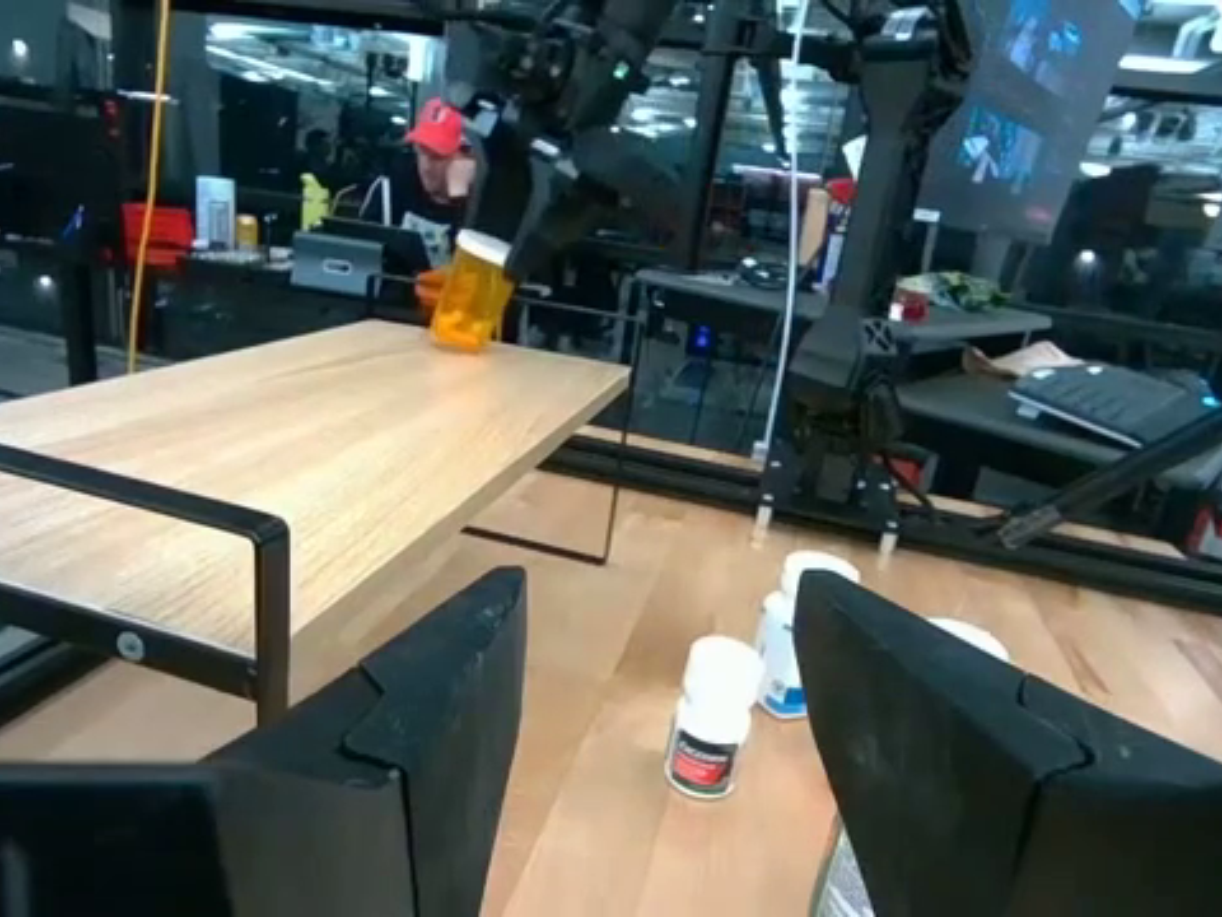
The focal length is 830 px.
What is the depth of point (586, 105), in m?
0.482
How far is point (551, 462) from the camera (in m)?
0.767
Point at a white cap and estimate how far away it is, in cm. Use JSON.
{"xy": [721, 663], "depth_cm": 36.5}
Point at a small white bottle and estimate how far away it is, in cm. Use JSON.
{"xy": [711, 729], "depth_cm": 36.7}
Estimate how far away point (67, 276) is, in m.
2.306
